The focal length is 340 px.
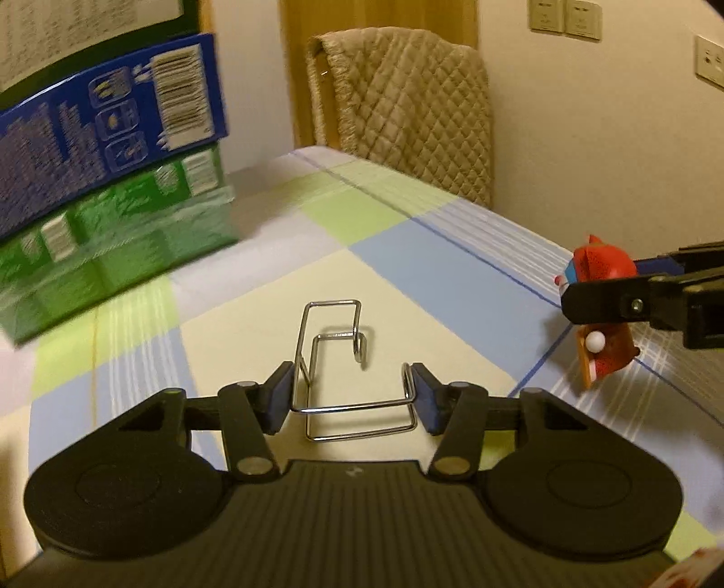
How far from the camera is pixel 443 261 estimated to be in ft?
0.841

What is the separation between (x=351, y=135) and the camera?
1.569 ft

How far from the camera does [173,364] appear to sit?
190 mm

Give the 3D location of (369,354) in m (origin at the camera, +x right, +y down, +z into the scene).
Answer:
(0.009, 0.038, 0.192)

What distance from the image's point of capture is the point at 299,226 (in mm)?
311

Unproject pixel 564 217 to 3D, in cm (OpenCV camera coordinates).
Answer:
(49.6, -16.6, 67.9)

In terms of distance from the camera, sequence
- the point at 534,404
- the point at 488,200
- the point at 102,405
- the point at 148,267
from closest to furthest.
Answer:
the point at 534,404 → the point at 102,405 → the point at 148,267 → the point at 488,200

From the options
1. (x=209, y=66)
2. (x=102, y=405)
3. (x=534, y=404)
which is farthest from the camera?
(x=209, y=66)

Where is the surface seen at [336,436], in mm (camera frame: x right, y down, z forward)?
(-9, 72, 152)

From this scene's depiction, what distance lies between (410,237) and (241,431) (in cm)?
23.9

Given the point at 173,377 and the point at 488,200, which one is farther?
the point at 488,200

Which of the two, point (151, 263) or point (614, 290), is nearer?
point (614, 290)

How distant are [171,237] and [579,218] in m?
0.790

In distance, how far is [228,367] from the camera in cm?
18.8

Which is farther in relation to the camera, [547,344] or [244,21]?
[244,21]

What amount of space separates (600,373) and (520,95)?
0.735 metres

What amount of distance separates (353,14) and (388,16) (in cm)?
8.1

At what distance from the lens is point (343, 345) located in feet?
0.650

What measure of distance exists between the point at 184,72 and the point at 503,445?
30.8 cm

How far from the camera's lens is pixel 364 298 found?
0.752 feet

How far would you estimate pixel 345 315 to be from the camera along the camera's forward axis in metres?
0.218

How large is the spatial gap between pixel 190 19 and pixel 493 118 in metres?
0.740

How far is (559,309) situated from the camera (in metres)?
0.206
